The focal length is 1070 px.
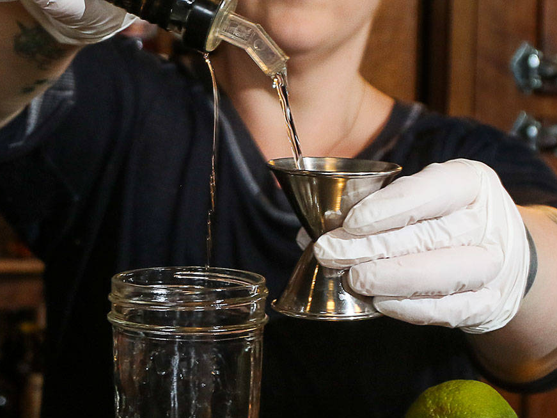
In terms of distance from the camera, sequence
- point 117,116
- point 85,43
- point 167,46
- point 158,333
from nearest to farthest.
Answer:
point 158,333 < point 85,43 < point 117,116 < point 167,46

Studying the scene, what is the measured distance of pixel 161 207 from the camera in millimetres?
1424

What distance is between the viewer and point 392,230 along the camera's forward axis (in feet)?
2.98

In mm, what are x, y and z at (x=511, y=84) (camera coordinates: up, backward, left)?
(250, -2197, -464)

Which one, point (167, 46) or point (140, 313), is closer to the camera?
point (140, 313)

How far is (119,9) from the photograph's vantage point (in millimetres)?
1032

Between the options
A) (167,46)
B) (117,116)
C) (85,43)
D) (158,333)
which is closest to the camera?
(158,333)

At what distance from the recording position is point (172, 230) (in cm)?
142

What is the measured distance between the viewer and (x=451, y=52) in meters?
2.19

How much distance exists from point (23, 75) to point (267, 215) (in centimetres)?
40

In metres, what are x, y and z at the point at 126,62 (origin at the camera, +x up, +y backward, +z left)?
(0.20, -1.47, 0.21)

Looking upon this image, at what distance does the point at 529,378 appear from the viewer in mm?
1269

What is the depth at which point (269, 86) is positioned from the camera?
1.57 m

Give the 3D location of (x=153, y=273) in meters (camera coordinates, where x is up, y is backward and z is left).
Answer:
(-0.05, -0.84, 0.10)

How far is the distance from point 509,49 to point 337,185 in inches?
56.6

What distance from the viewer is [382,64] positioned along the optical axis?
225 cm

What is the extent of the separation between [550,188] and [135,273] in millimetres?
710

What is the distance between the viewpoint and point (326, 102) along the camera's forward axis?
1.58 metres

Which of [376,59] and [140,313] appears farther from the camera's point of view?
[376,59]

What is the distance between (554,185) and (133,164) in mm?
542

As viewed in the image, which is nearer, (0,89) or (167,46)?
(0,89)

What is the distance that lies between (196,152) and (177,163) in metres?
0.03

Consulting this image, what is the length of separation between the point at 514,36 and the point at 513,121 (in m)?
0.17
